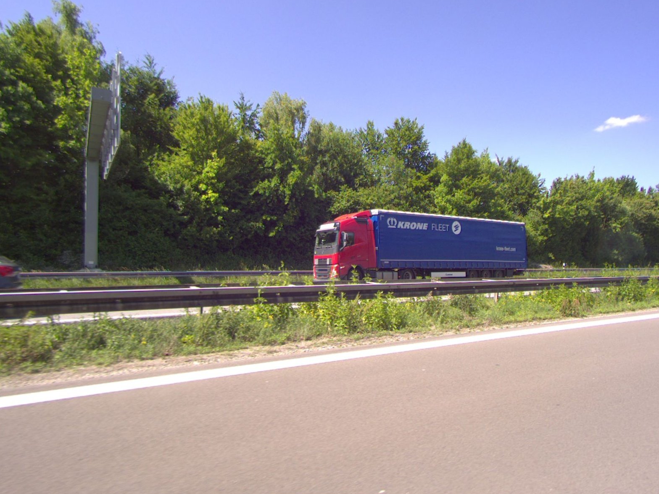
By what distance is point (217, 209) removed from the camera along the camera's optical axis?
29.3 m

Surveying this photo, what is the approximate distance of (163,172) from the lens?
30.1 meters

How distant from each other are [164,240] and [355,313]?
22465mm

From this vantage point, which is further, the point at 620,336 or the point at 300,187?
the point at 300,187

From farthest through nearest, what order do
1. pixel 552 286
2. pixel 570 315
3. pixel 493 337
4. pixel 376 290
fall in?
1. pixel 552 286
2. pixel 570 315
3. pixel 376 290
4. pixel 493 337

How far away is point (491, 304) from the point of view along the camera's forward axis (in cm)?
998

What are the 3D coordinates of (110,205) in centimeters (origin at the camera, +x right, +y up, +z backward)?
(-1388, 251, -2561)

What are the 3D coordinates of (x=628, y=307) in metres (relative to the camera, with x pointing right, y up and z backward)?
(8.19, -1.60, -11.71)

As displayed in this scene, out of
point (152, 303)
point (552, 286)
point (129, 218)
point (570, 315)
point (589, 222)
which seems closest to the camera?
point (152, 303)

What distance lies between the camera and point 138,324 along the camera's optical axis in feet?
21.2

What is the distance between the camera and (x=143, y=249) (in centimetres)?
2624

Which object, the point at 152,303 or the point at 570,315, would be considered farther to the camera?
the point at 570,315

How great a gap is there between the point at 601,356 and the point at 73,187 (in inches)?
1072

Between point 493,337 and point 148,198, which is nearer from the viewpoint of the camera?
point 493,337

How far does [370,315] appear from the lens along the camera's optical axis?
315 inches

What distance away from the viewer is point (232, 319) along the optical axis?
6.93 meters

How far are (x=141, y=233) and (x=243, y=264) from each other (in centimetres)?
722

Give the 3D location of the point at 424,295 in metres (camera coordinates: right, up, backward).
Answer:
(2.12, -1.06, -9.40)

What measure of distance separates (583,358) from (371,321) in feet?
10.9

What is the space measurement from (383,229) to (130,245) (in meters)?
16.1

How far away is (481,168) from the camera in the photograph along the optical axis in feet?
143

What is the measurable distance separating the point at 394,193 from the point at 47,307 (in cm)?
3636

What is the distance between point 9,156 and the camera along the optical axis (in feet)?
78.8
